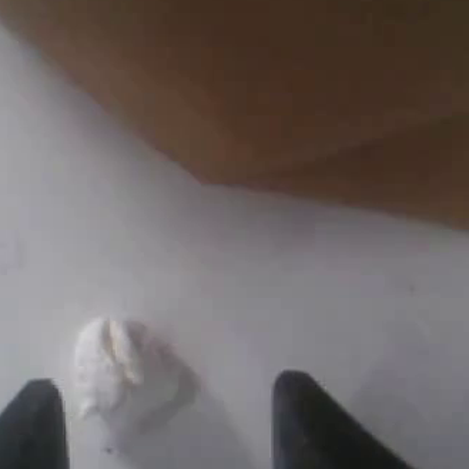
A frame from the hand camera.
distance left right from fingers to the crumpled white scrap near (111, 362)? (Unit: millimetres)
Estimate: 16 millimetres to the left.
